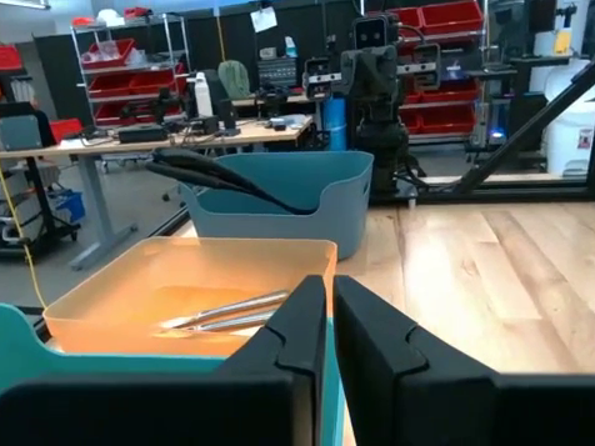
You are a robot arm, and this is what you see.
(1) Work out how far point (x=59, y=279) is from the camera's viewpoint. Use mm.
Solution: Roughly 2657 millimeters.
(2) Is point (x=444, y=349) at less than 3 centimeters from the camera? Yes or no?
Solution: No.
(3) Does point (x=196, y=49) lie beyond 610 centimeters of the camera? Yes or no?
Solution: No.
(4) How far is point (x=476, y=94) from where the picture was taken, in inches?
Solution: Roughly 176 inches.
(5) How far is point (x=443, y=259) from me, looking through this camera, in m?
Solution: Roughly 0.56 meters.
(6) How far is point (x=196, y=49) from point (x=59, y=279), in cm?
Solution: Roughly 327 centimeters.
